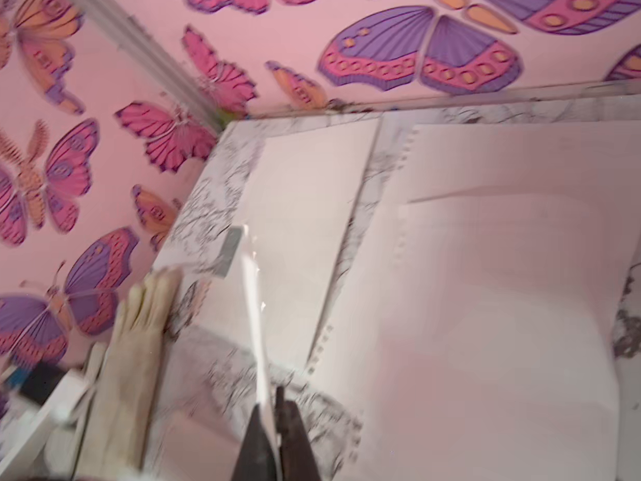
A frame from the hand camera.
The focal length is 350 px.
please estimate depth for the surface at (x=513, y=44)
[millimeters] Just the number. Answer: 311
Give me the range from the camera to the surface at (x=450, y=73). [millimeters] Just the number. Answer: 364
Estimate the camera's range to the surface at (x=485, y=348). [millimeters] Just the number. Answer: 256
